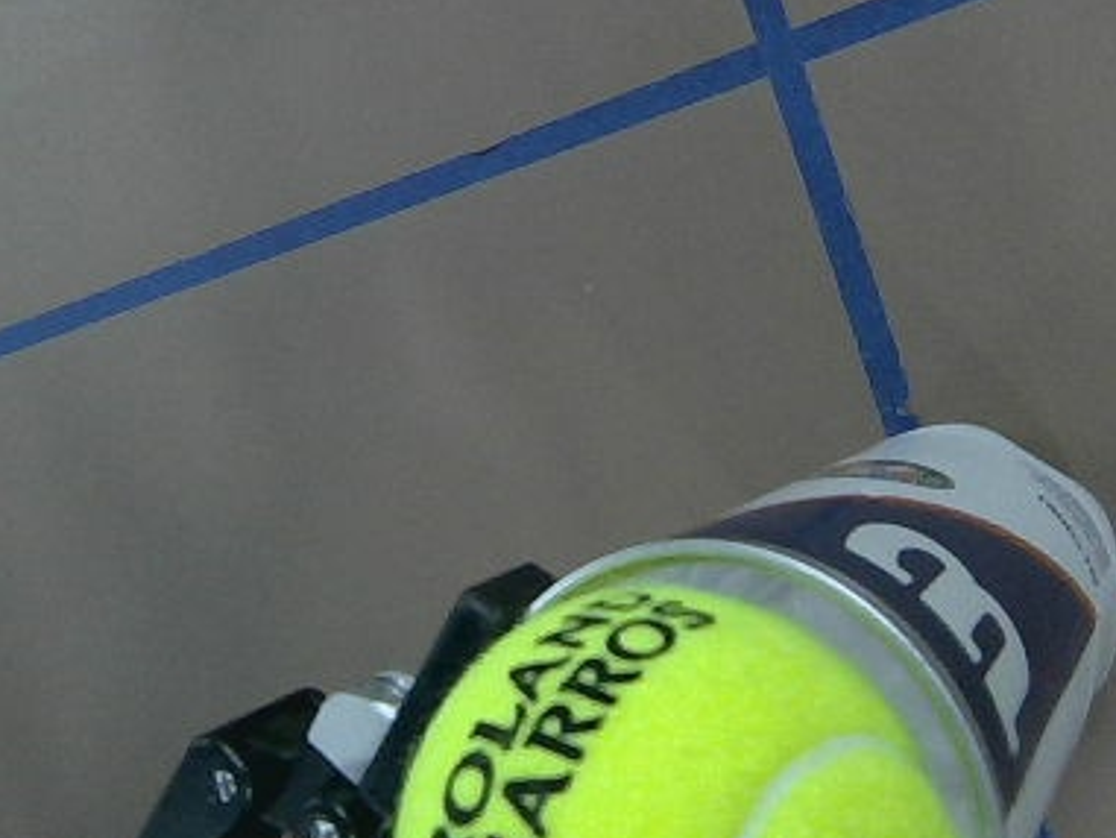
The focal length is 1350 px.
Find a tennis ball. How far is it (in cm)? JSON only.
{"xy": [660, 754], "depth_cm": 12.1}
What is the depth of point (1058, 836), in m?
0.357
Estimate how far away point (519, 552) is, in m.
0.423
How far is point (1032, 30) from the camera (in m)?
0.350
